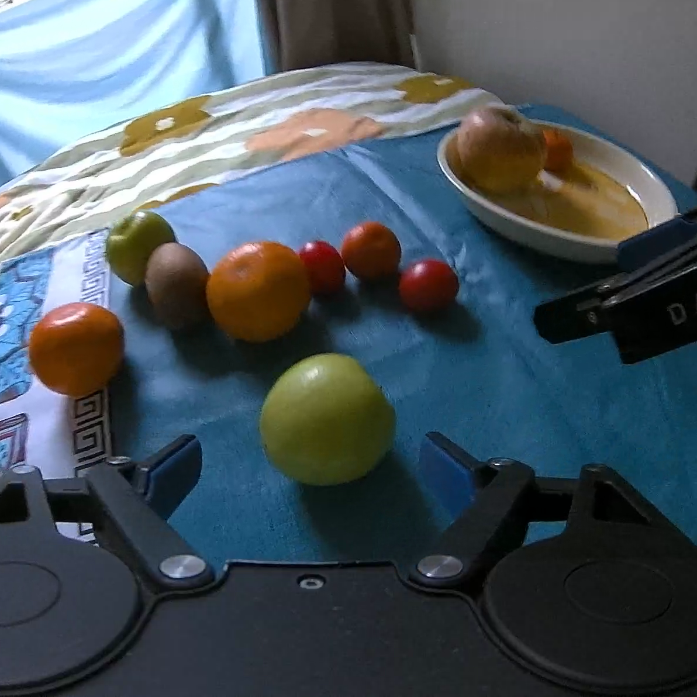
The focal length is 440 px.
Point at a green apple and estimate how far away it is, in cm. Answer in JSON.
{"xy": [327, 418], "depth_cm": 16.0}
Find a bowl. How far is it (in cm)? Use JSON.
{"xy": [658, 204], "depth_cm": 25.5}
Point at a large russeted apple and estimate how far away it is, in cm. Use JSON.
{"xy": [502, 149], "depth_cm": 26.8}
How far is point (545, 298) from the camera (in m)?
0.24
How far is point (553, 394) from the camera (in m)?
0.20
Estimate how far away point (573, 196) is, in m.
0.30
